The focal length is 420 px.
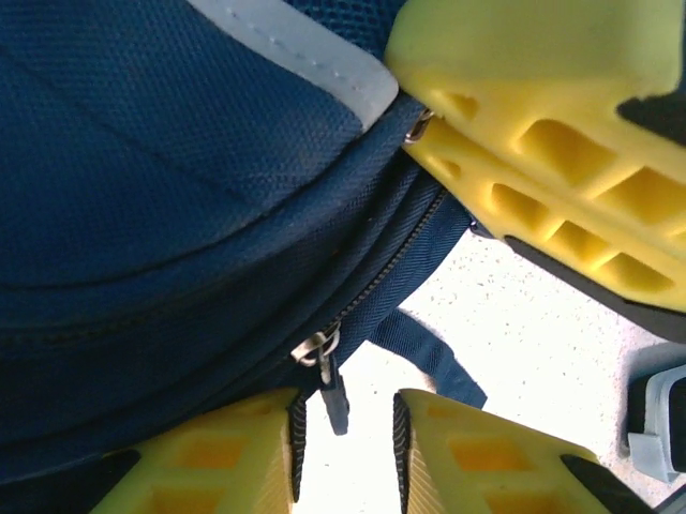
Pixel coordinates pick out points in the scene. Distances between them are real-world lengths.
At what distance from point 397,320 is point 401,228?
13.1 centimetres

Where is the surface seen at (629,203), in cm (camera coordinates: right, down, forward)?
(4.0, -0.7, 5.8)

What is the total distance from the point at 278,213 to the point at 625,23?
47 mm

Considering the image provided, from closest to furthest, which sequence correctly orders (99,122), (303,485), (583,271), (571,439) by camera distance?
(99,122) < (583,271) < (303,485) < (571,439)

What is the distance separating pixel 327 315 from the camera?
87 millimetres

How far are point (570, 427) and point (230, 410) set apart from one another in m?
0.320

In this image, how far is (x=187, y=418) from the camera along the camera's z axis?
7.9cm

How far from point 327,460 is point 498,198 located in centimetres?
16.2

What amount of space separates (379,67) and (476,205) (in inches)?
1.30

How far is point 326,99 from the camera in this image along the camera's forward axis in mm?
61

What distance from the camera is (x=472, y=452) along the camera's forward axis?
0.228 ft

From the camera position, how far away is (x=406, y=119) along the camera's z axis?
68 mm

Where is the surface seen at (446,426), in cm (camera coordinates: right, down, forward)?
(1.8, 2.9, 7.1)

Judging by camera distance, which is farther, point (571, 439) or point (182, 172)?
point (571, 439)

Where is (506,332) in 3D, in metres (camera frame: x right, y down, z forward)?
(0.106, 0.049, 0.269)

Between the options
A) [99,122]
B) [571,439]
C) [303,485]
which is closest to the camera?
[99,122]

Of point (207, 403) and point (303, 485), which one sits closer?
point (207, 403)

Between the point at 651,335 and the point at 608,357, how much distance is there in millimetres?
85

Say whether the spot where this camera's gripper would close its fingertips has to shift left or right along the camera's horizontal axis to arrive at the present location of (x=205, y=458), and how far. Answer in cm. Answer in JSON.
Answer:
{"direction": "left", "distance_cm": 2.3}

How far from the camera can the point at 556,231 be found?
0.074 metres

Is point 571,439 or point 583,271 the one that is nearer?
point 583,271

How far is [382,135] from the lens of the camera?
0.067 metres

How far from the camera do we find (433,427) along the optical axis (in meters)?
0.071

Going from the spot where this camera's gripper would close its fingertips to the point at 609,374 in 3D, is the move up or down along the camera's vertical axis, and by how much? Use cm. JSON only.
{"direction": "down", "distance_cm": 6.4}

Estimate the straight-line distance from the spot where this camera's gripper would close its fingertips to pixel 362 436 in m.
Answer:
0.125

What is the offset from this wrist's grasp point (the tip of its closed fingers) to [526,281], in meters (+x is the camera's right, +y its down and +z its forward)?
(0.124, -0.017, 0.189)

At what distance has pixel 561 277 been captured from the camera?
3.37 inches
